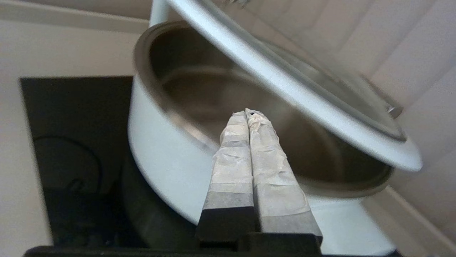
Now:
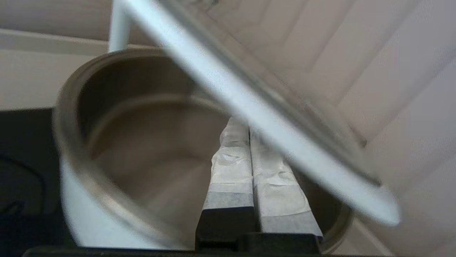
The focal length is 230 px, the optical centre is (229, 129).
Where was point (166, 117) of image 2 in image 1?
[210, 86]
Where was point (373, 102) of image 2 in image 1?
[410, 72]
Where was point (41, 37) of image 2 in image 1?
[95, 15]
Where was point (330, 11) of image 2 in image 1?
out of view
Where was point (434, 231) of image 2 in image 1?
out of view
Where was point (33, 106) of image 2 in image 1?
[97, 74]
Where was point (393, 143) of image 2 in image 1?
[429, 111]
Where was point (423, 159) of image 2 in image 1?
out of view
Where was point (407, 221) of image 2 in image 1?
[439, 186]
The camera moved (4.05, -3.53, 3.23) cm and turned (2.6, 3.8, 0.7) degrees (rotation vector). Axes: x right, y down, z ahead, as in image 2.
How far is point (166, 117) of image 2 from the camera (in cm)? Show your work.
Same point in image 1: (210, 86)
Lens distortion: small
With the camera's turn undone = (210, 86) rotated by (-2.6, -3.8, -0.7) degrees = (194, 97)
Shift in x = 194 − 166 = 28 px
Pixels from centre = 194 − 229 = -35 px
Depth = (focal length × move right − pixels from centre × move ahead) ÷ shift = (230 × 4.05 − (-35) × 3.23) ÷ 28 = (931.5 − (-113.05)) ÷ 28 = 1044.55 ÷ 28 = 37.3 cm
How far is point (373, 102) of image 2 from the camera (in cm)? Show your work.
Same point in image 1: (410, 72)
Lens distortion: small
With the camera's turn undone = (410, 72) rotated by (-2.6, -3.8, -0.7) degrees = (384, 83)
Shift in y = 83 − 102 = -19 px
Pixels from centre = 83 − 129 = -46 px
Depth = (focal length × move down − pixels from centre × move ahead) ÷ shift = (230 × (-3.53) − (-46) × 3.23) ÷ (-19) = (-811.9 − (-148.58)) ÷ (-19) = -663.32 ÷ (-19) = 34.9 cm
